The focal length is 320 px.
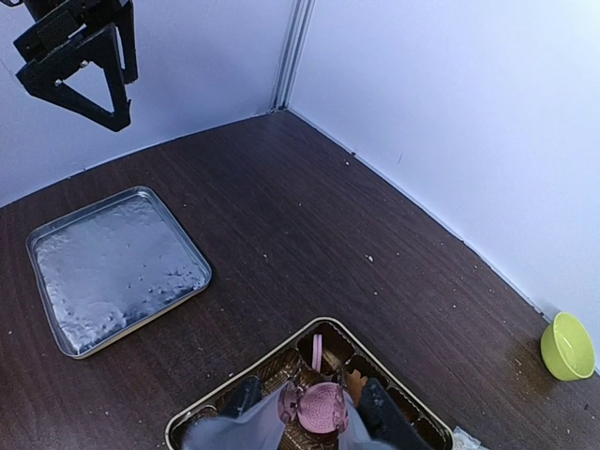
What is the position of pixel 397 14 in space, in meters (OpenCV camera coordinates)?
(0.155, -0.351, 0.442)

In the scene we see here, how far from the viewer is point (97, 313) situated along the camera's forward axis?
0.27m

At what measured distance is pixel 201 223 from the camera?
0.39 meters

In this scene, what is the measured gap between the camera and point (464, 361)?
33.9 centimetres

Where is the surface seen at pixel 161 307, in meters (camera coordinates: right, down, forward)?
(-0.147, 0.087, 0.297)

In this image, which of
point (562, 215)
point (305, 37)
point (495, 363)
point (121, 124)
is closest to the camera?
point (121, 124)

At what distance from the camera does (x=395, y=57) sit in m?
0.48

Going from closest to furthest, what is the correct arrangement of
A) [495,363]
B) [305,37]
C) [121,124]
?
[121,124], [495,363], [305,37]

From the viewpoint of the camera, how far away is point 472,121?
0.44 meters

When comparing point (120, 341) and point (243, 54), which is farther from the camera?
point (243, 54)

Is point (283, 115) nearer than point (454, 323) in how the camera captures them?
No

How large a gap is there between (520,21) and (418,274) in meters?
0.40

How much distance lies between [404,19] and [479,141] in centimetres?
23.7

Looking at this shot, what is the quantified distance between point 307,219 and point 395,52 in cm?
32.6

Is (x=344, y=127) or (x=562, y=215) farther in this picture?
(x=344, y=127)

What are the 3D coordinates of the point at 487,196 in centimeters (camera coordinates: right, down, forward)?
(30.3, -4.3, 46.6)

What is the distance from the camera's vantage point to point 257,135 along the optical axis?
563mm

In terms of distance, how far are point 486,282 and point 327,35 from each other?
0.53 metres

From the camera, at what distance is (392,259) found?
432 mm

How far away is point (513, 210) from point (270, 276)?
39.4 centimetres

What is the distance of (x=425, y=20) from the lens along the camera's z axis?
41.6 centimetres

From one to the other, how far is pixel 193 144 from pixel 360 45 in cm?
34.8

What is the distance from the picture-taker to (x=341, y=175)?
537 mm
